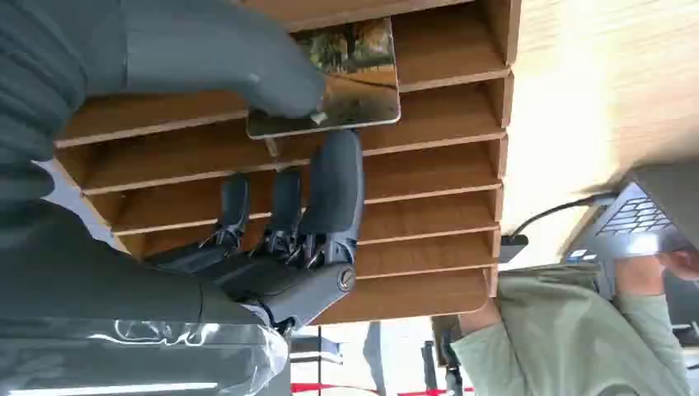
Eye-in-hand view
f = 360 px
**Camera-to-pixel 407,124 range, in cm? Leave out the unit.**
17.5

**Camera-to-pixel 161,192 range, in cm? Leave out the unit.**
21.5

**Camera-to-pixel 587,256 range, in cm? Leave out the unit.**
52.9

**Camera-to-pixel 466,176 range, in cm? Leave out the unit.**
18.6

**Camera-to-pixel 143,226 range, in cm? Leave out the unit.**
20.5

